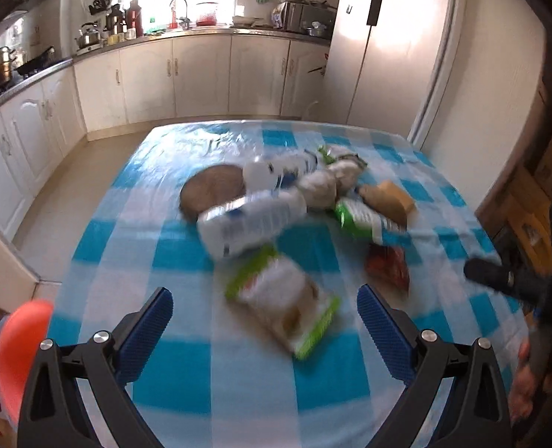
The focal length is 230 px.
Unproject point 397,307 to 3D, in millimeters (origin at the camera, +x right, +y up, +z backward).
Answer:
(113, -77, -180)

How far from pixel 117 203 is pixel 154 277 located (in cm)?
11.9

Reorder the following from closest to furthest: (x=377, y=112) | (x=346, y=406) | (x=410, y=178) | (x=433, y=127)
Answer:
(x=346, y=406) → (x=410, y=178) → (x=433, y=127) → (x=377, y=112)

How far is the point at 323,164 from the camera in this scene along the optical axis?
12.88 inches

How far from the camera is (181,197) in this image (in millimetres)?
215

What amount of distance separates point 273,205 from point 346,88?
3.501ft

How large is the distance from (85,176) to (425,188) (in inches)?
67.25

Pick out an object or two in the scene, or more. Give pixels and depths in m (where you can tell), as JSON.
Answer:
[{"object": "tan flat box", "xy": [400, 192]}, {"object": "round brown wooden disc", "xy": [208, 191], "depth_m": 0.225}, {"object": "blue-printed label", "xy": [249, 223], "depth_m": 0.177}, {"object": "blue-and-white checked plastic cloth", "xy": [178, 371], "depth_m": 0.121}, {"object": "red foil wrapper", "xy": [387, 265], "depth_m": 0.192}]

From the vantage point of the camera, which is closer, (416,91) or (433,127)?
(433,127)

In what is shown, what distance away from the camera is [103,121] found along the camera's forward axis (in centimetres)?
131.4

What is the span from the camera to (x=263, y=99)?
1.55 m

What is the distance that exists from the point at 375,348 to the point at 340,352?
3.2 cm

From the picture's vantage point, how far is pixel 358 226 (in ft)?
0.61

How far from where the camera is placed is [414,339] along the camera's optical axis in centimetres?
6.4

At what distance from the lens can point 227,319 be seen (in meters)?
0.16

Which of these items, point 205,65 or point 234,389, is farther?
point 205,65

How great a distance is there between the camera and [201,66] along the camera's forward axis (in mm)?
1259

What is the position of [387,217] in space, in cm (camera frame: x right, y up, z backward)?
(12.2, 0.7, -22.7)
